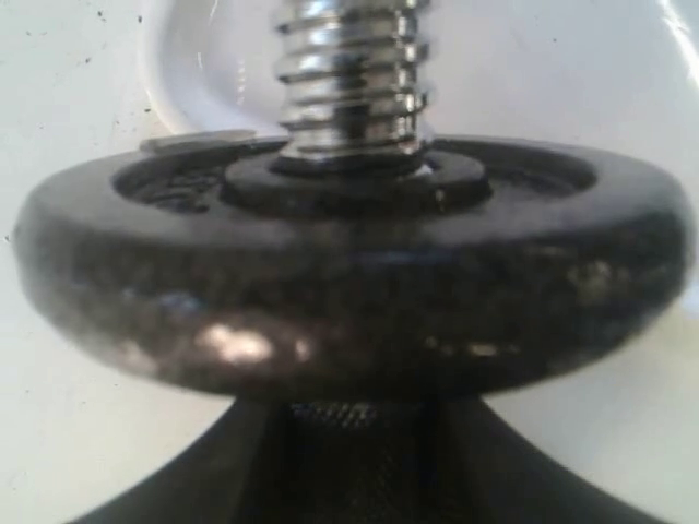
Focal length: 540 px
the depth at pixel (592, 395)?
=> The depth is 19.6 cm.
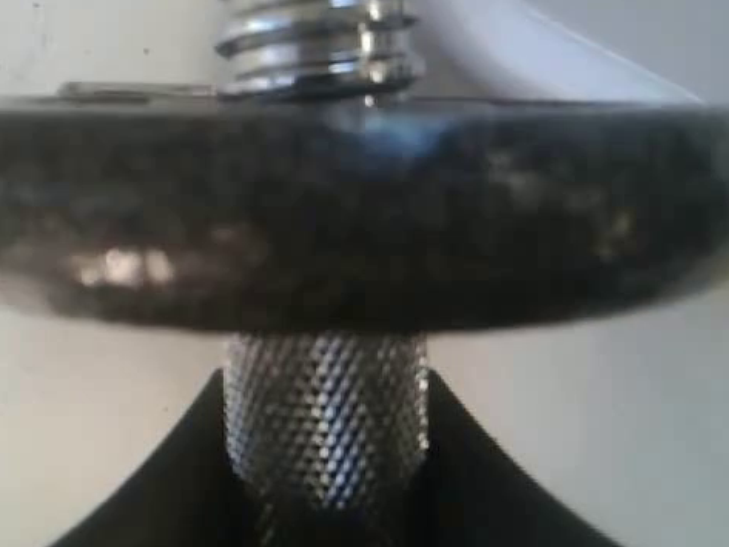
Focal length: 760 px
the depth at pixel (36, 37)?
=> The depth is 13.0 cm.
